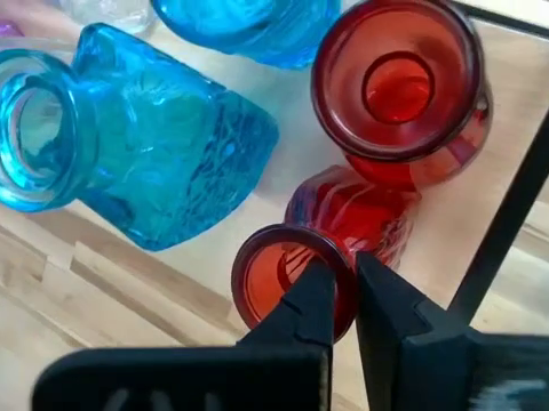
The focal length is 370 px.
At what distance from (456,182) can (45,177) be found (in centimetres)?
17.0

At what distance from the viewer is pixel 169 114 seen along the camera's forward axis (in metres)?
0.128

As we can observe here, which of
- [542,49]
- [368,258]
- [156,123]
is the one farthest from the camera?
[542,49]

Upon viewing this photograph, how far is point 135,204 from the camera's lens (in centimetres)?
13.5

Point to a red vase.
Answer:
(327, 233)

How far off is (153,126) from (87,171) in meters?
0.026

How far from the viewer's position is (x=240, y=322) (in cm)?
41.6

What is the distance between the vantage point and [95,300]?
0.500m

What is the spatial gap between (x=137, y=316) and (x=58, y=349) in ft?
0.517

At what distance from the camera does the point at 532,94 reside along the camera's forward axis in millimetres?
161

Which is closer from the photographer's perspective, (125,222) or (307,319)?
(307,319)

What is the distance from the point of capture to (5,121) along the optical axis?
118mm

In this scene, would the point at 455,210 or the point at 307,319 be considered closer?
the point at 307,319

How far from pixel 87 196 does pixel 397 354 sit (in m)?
0.116

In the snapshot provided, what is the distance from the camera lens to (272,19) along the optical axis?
136mm

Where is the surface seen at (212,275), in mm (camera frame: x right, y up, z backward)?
(-68, -79, -423)

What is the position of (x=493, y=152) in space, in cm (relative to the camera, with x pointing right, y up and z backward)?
(10.6, 2.6, -17.0)

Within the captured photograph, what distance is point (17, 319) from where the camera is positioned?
1.856ft
